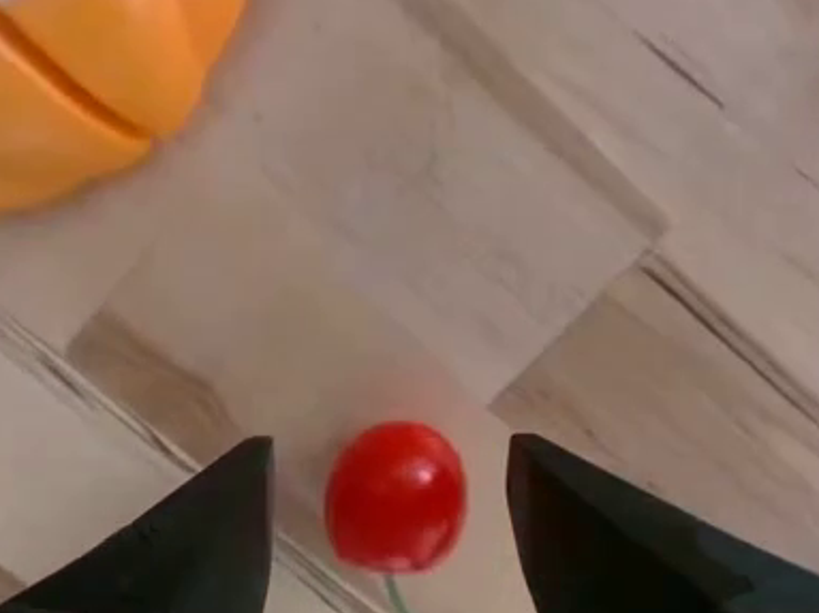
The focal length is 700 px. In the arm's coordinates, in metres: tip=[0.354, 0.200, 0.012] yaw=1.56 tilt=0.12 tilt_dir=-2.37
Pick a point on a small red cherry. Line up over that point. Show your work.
Small red cherry: pixel (398, 492)
Where the gripper would land: (401, 462)
Error right in the image: about -0.001 m
Error up in the image: about -0.004 m
Image right, in the arm's axes = (cos(yaw), sin(yaw)) = (cos(1.56), sin(1.56)) = (0.011, 1.000)
Image up, in the arm's axes = (-sin(yaw), cos(yaw)) = (-1.000, 0.011)
Move = error right * image right + error up * image up = -0.001 * (0.011, 1.000) + (-0.004) * (-1.000, 0.011) = (0.004, -0.001) m
Goal = tip + move = (0.354, 0.200) + (0.004, -0.001) = (0.358, 0.199) m
Distance to move = sqrt(0.004^2 + (-0.001)^2) = 0.004 m
Lined up already (within 0.02 m)? 0.004 < 0.02, so yes
